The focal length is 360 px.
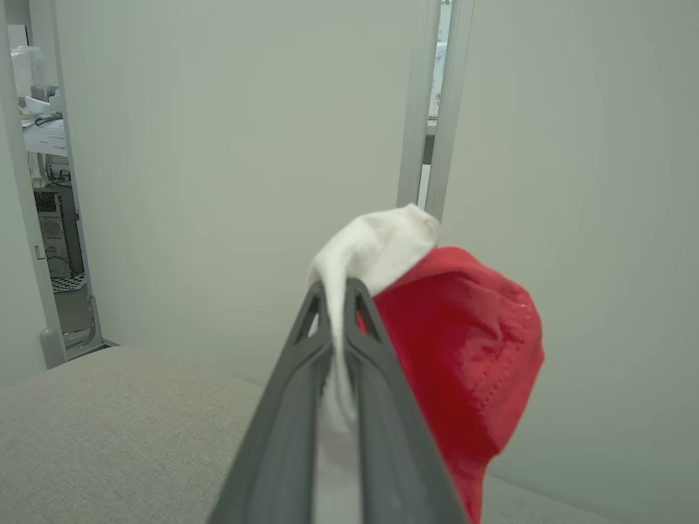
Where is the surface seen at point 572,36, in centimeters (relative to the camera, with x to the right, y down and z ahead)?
(31.8, -32.2, 52.0)

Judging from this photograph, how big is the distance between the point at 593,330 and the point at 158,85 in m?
1.00

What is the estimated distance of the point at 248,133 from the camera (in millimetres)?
741

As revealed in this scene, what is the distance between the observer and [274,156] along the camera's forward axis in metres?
0.73

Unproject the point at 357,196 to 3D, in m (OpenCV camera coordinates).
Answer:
(0.013, -0.124, 0.686)

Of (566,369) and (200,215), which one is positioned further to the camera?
(200,215)

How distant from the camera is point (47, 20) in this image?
889 mm

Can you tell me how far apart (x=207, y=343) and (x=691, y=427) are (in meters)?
0.97

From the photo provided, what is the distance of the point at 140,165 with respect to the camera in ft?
2.86

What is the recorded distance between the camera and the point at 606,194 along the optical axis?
1.784 feet

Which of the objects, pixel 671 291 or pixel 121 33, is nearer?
pixel 671 291

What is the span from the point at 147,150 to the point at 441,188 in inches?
27.98

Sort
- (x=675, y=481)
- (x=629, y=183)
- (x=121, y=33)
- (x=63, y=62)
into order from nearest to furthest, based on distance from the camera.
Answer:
(x=629, y=183)
(x=675, y=481)
(x=121, y=33)
(x=63, y=62)

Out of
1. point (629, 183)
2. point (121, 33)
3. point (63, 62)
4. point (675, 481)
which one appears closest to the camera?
point (629, 183)

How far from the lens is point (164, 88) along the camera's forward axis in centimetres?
79.3

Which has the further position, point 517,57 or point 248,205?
point 248,205

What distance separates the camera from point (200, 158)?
798 millimetres

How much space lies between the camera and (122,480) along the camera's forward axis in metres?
0.34

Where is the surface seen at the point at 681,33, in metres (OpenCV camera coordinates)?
(0.439, -0.301, 0.476)

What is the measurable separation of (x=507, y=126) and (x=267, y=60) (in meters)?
0.46

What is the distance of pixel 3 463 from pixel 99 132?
84.3 centimetres

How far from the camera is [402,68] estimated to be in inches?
24.05

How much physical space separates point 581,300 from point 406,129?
15.51 inches
